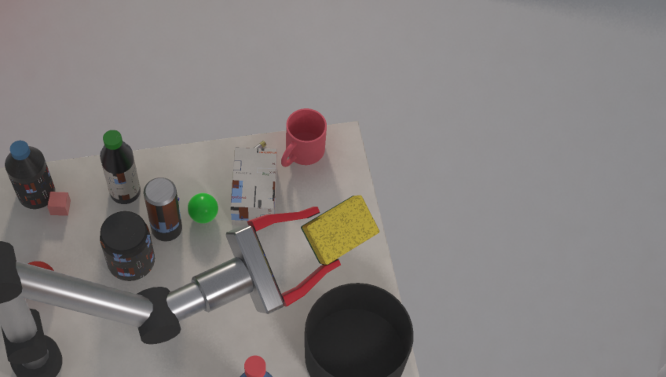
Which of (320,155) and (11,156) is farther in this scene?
(320,155)

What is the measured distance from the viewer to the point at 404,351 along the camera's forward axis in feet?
5.637

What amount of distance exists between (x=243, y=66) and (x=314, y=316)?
1.493 m

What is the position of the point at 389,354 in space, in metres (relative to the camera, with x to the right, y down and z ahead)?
(0.093, 0.271, 1.727)

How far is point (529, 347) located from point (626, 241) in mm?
422

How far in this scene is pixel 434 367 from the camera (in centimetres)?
263.4

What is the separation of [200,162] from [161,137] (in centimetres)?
106.6

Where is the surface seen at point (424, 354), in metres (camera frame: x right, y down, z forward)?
(0.229, 0.415, 2.649)

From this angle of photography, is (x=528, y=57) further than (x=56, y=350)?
Yes

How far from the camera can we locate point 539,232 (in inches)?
111.75

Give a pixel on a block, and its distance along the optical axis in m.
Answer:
(59, 203), 1.806 m

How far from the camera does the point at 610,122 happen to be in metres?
3.028

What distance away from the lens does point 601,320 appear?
2.720 m

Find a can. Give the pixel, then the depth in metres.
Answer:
(162, 209), 1.711 metres

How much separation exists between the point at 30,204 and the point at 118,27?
1391mm

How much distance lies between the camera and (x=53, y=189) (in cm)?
183.2

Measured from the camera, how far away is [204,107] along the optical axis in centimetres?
298.6

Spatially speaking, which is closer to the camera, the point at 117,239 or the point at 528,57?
the point at 117,239

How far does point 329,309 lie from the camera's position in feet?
5.698
